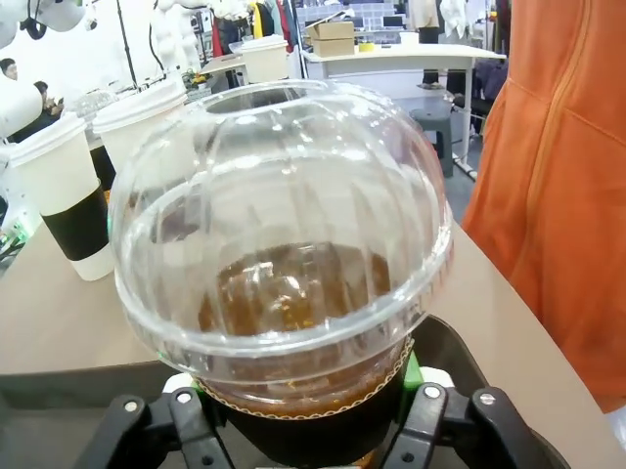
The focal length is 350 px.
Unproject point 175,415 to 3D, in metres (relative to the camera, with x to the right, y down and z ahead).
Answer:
(-0.039, 0.049, 0.087)

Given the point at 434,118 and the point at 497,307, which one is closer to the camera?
the point at 497,307

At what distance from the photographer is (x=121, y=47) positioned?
6.755ft

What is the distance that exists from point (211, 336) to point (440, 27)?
17.759 ft

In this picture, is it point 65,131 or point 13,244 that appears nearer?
point 65,131

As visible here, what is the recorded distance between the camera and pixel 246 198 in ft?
0.260

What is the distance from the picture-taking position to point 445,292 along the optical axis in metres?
0.267

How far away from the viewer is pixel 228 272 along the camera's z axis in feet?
0.253

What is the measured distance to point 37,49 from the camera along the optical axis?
176.9 cm

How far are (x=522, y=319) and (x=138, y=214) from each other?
260 mm

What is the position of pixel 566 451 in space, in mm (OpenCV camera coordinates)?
(148, 122, 142)

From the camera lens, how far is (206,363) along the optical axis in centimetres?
7.3

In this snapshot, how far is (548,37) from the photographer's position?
0.704 feet

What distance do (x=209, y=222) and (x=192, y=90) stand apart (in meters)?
2.403

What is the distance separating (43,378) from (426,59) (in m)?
2.096

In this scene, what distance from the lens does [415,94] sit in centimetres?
437.8
